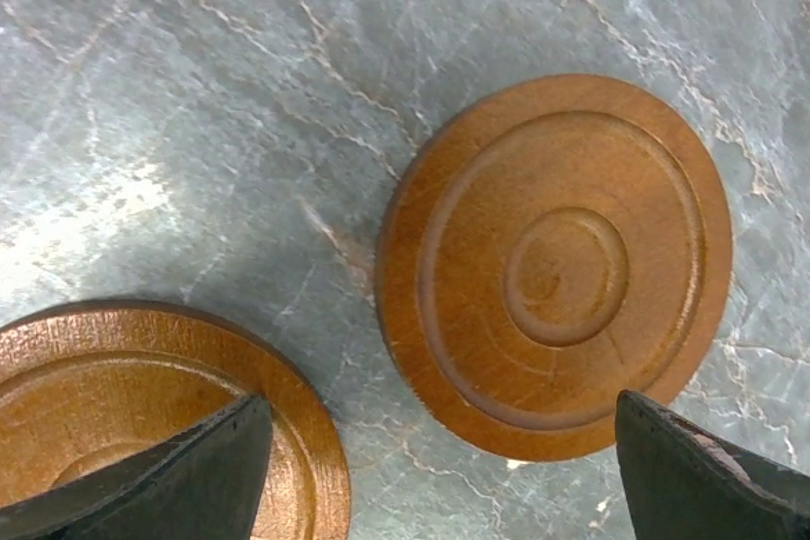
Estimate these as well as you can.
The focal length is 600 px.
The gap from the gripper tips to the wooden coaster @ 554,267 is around 54 mm.
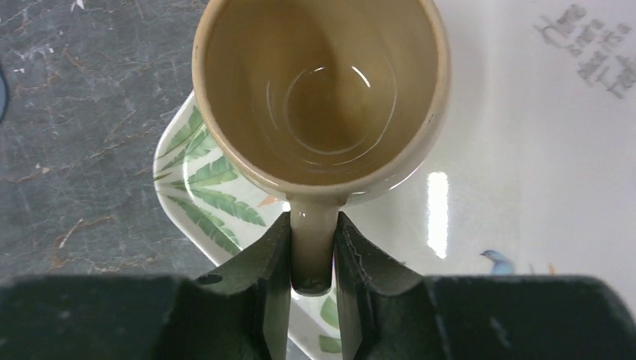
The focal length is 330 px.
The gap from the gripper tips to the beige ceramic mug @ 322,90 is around 65 mm.
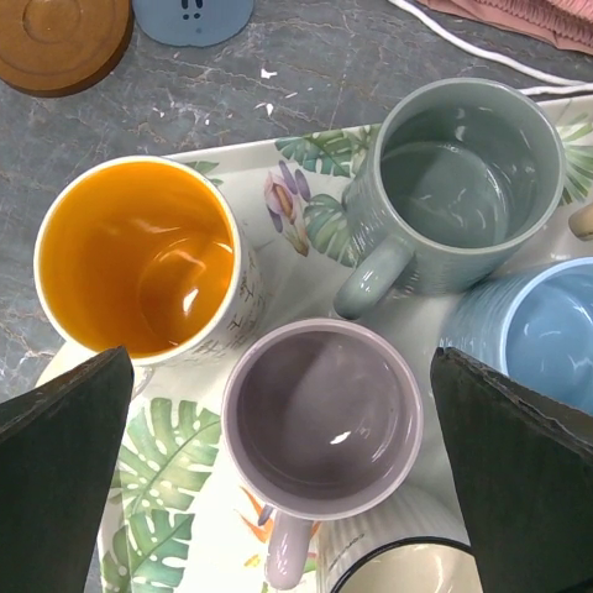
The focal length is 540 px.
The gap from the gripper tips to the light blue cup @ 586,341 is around 243 mm.
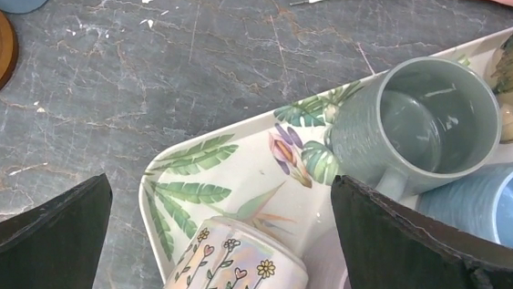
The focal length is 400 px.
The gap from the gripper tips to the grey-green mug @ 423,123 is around 270 mm.
